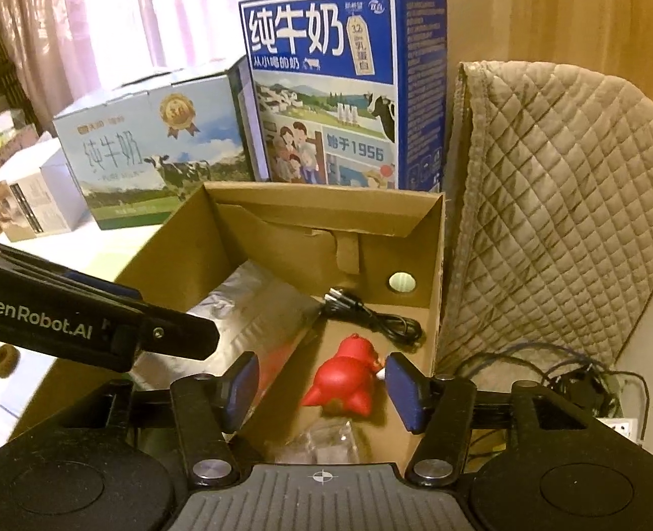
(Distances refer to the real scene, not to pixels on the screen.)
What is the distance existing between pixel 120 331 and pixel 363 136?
0.320 meters

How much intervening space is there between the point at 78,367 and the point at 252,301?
0.461 feet

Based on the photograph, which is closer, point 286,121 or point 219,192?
point 219,192

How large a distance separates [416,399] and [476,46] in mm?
453

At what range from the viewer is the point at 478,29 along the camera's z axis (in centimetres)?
37.1

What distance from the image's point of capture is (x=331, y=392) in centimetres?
26.1

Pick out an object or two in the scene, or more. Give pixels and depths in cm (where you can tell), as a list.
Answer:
- clear plastic packet [323, 443]
- open cardboard box [436, 275]
- blue milk carton box [343, 88]: 34.8 cm
- coiled black cable [374, 315]
- pale milk box [157, 154]: 43.5 cm
- quilted beige cover [565, 204]: 43.7 cm

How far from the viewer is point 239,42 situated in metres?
1.165

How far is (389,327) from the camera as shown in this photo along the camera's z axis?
32.5 centimetres

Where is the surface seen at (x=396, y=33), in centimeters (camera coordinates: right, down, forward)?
(6.0, -19.6, 27.4)

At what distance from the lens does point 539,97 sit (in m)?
0.374

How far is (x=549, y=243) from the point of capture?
0.480 m

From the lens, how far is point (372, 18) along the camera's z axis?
0.277 m

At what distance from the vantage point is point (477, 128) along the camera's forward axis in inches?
15.71

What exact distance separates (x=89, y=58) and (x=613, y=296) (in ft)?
6.242

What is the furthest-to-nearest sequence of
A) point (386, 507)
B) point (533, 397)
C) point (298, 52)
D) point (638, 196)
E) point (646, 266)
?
point (646, 266)
point (638, 196)
point (298, 52)
point (533, 397)
point (386, 507)

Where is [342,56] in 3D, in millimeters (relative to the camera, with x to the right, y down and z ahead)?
(16, -201, 323)
